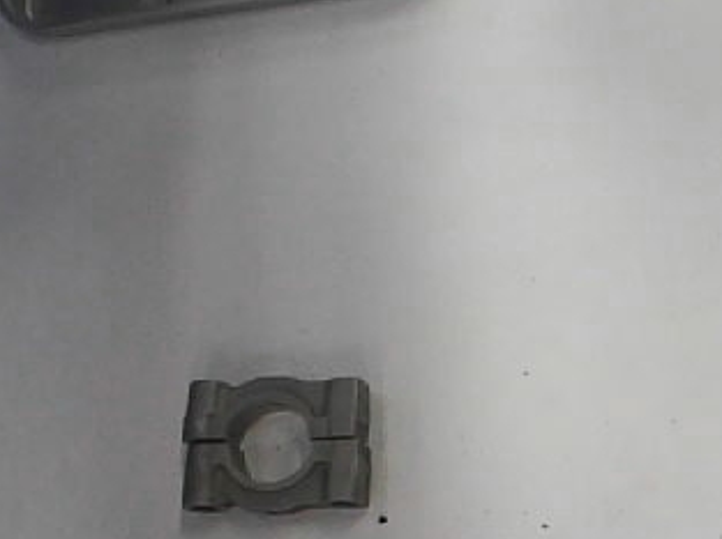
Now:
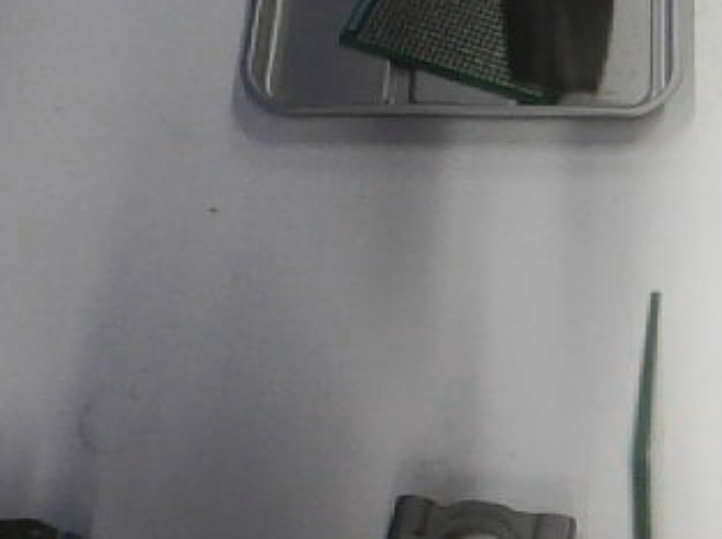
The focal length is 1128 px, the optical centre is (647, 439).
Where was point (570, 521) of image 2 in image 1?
[360, 383]
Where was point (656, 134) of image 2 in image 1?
[414, 0]
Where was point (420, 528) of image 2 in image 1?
[213, 409]
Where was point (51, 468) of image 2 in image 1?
out of view
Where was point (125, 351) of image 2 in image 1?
out of view
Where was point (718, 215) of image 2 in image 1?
[483, 69]
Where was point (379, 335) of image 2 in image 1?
[162, 235]
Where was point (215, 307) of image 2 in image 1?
[1, 232]
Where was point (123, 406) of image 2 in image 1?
out of view
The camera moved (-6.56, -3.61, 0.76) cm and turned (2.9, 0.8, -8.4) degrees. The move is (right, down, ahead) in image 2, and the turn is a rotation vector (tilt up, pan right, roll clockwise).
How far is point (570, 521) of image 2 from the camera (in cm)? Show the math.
Same point in image 1: (360, 383)
Lens distortion: small
With the camera's turn undone = (360, 383) rotated by (-2.9, -0.8, 8.4) degrees = (351, 397)
Shift in x = 351 − 570 = -219 px
Pixels from centre = 351 − 647 = -296 px
Depth = (focal length × move right − pixels from centre × move ahead) / shift = (1128 × (-6.56) − (-296) × 0.76) / (-219) = (-7399.68 − (-224.96)) / (-219) = -7174.72 / (-219) = 32.8 cm
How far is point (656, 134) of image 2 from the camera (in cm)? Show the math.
Same point in image 1: (414, 0)
Lens distortion: small
With the camera's turn undone = (414, 0) rotated by (-2.9, -0.8, 8.4) degrees = (464, 34)
Shift in x = 464 − 656 = -192 px
Pixels from centre = 464 − 647 = -183 px
Depth = (focal length × move right − pixels from centre × move ahead) / shift = (1128 × (-6.56) − (-183) × 0.76) / (-192) = (-7399.68 − (-139.08)) / (-192) = -7260.6 / (-192) = 37.8 cm
